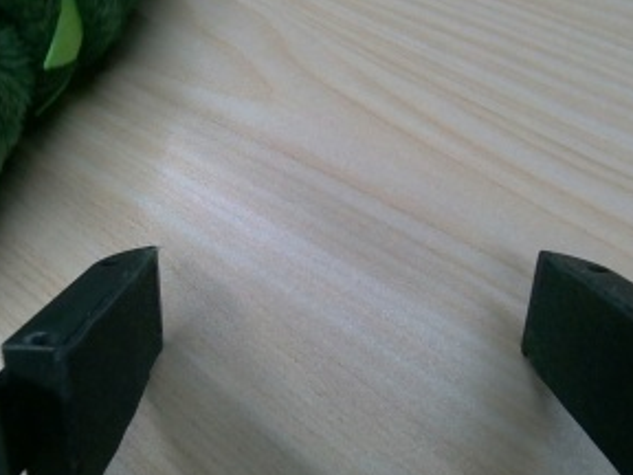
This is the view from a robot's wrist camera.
Seen from the camera, the light green tag seen at 64,27 lies at a depth of 117 mm.
Of the spot at pixel 473,438 and the spot at pixel 56,194, the camera is closer to the spot at pixel 473,438.
Of the pair the spot at pixel 130,62 and the spot at pixel 381,394, the one farther out is the spot at pixel 130,62.
